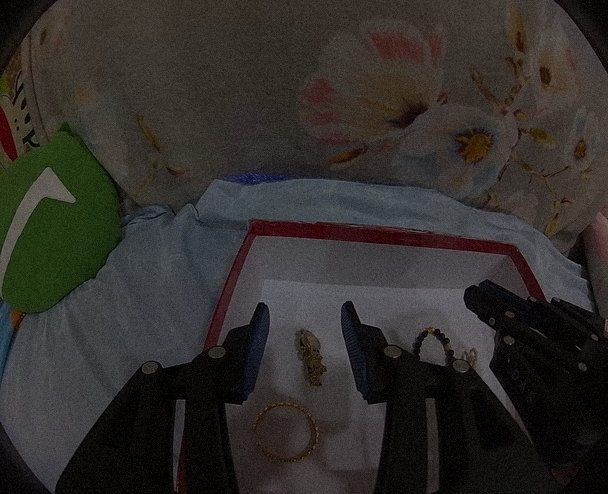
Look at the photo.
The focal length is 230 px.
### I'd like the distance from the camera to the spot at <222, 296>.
Depth: 16 cm.

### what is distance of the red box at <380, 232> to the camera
The depth is 22 cm.

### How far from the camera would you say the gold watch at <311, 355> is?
20 cm.

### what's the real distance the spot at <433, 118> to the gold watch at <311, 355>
About 32 cm.

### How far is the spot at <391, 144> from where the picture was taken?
Approximately 28 cm.

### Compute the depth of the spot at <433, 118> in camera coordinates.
The depth is 24 cm.

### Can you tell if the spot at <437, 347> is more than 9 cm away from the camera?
yes

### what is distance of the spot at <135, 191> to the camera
33 cm, roughly.

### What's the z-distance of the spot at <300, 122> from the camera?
The depth is 27 cm.

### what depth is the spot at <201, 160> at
Roughly 30 cm from the viewpoint.

